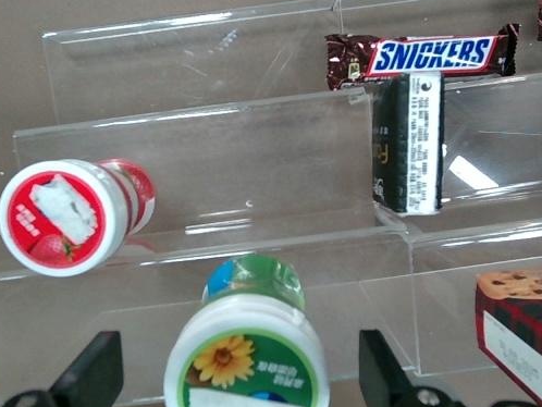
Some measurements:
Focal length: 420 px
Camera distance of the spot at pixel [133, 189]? The spot at pixel [133, 189] sits about 23.0 cm away.
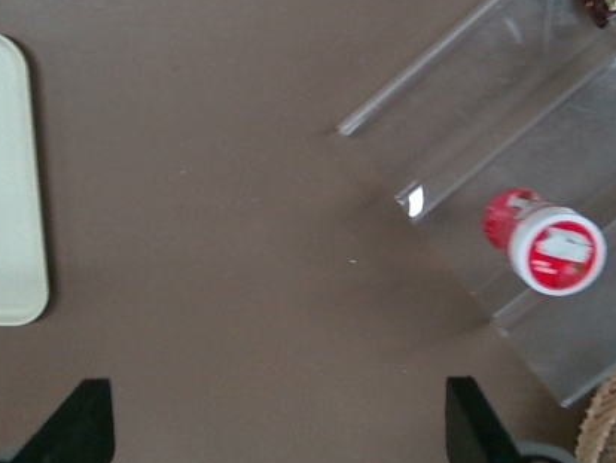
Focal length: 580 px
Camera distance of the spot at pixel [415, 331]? The spot at pixel [415, 331] sits about 55.1 cm away.
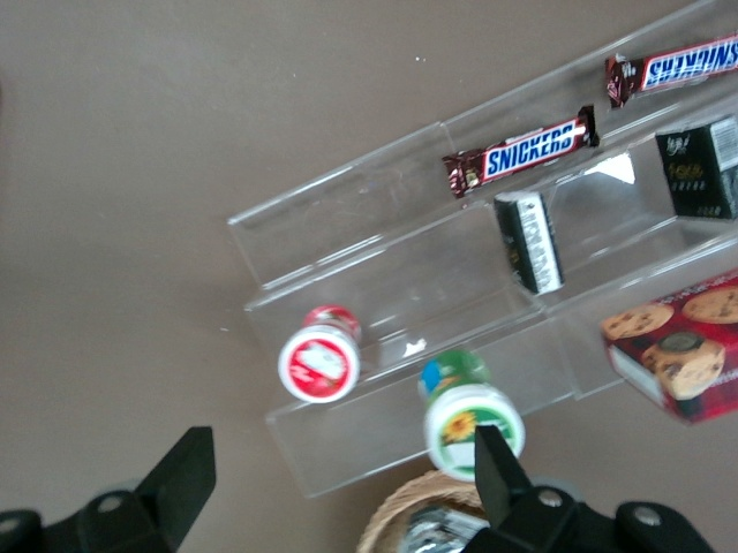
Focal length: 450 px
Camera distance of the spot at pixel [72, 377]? The spot at pixel [72, 377] sits about 50.0 cm away.
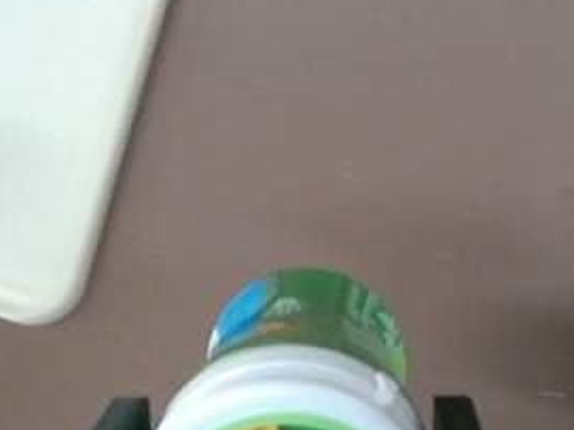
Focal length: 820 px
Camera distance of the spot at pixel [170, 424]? The spot at pixel [170, 424] sits about 13.8 cm away.
